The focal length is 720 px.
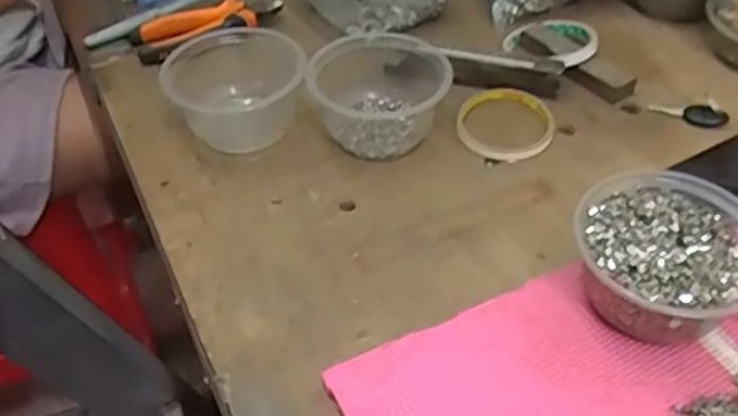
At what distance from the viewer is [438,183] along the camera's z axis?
1.893 ft

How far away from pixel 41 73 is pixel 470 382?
69.8 cm

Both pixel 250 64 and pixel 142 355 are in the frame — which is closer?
pixel 250 64

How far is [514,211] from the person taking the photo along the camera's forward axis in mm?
550

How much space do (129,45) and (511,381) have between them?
49.8 cm

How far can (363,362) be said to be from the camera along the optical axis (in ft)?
1.458

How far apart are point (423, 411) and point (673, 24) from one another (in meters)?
0.511

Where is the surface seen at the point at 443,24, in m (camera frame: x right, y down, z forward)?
(0.078, -0.191, 0.751)

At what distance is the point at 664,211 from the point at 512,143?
6.41 inches

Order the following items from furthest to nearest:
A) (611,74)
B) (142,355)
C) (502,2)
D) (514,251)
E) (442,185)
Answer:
(142,355), (502,2), (611,74), (442,185), (514,251)

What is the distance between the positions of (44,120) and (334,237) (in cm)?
50.5

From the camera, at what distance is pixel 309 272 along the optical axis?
0.513 meters

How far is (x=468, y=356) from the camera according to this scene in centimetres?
44.7

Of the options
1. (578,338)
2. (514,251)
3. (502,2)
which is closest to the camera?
(578,338)

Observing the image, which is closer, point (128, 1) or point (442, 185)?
point (442, 185)

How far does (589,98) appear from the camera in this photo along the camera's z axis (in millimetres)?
652

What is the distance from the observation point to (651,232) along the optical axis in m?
0.457

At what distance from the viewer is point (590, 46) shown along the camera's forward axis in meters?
0.665

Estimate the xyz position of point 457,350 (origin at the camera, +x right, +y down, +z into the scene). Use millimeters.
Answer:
(55, 89, 452)

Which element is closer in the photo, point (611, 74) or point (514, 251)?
point (514, 251)

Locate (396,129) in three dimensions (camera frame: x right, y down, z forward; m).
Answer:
(0.023, -0.065, 0.603)

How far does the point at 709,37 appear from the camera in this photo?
706mm

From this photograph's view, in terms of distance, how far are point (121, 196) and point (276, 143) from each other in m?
0.622
